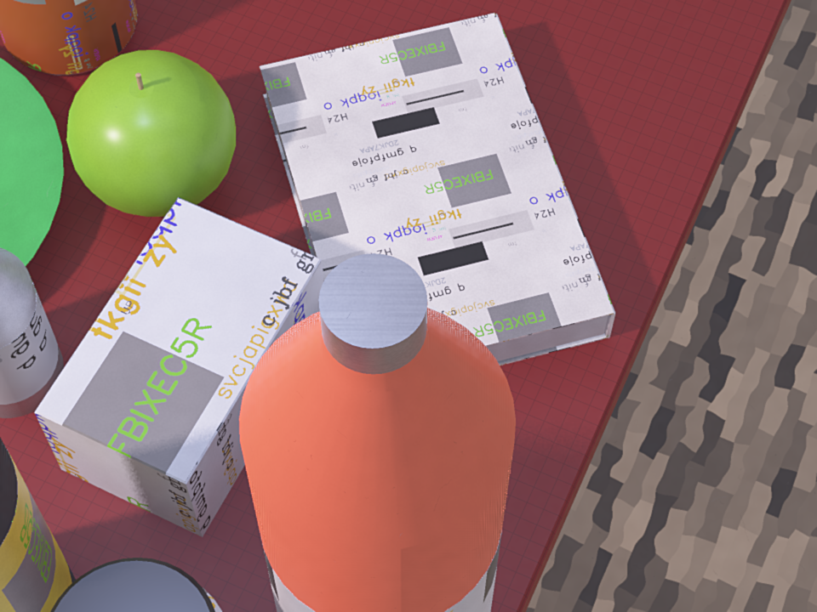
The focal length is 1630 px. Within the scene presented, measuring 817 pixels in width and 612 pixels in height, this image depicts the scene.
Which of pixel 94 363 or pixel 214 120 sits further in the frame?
pixel 214 120

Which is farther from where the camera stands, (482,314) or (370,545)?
(482,314)

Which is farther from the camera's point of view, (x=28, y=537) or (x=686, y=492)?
(x=686, y=492)

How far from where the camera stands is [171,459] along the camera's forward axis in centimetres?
69.4

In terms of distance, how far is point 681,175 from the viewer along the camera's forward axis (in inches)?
33.10

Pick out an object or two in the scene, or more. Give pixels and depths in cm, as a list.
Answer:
- bottle (379, 451): 47.6 cm

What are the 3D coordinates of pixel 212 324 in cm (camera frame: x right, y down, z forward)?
(-8.7, 0.8, 72.6)

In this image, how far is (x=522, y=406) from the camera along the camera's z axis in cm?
77.7

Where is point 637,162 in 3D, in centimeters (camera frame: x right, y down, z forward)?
(11.9, -7.4, 84.5)

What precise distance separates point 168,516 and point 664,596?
1.027 metres

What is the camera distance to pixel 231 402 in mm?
707

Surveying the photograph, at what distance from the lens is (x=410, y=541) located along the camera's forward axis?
496mm

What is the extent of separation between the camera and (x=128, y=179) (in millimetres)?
775

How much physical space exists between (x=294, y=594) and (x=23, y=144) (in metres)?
0.357

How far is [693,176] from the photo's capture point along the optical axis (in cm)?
84.1

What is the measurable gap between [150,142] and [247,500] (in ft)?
0.572

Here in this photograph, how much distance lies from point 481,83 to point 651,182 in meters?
0.101

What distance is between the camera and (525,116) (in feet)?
2.714
